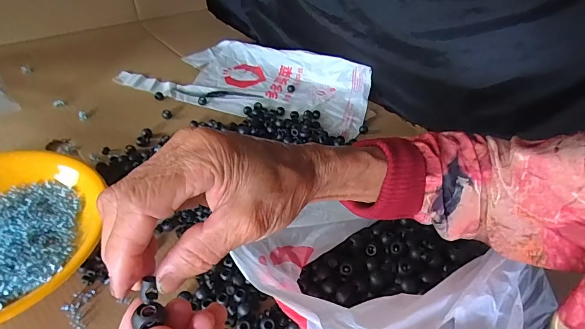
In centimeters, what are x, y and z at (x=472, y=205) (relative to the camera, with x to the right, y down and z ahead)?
(15.1, 3.4, 30.7)

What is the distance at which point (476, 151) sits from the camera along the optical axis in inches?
12.21

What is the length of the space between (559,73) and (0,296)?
2.366 ft

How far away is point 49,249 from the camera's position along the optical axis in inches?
15.31

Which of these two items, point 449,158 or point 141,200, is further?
point 449,158

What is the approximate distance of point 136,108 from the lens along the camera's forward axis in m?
0.639

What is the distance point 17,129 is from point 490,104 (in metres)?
0.749

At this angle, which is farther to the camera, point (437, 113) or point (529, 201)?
point (437, 113)

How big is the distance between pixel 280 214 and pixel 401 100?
569 mm

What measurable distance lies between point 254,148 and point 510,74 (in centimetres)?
53.3

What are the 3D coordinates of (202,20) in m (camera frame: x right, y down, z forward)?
(-0.232, -0.371, 0.944)

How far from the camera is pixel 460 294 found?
292 mm

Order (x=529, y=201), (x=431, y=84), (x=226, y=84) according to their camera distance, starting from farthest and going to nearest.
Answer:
1. (x=226, y=84)
2. (x=431, y=84)
3. (x=529, y=201)

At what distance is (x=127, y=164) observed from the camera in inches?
20.13

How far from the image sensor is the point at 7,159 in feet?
1.518

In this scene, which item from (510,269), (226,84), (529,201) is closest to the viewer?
(529,201)

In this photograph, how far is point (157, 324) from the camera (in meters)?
0.176

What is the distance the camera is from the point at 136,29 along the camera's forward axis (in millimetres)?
874

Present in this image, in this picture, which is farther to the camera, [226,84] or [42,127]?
[226,84]

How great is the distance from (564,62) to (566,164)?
0.359 meters

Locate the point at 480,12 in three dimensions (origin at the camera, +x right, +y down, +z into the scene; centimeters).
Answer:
(28.8, -23.2, 56.0)

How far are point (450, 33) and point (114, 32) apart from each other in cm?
72.6

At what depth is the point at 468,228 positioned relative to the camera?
1.037 ft
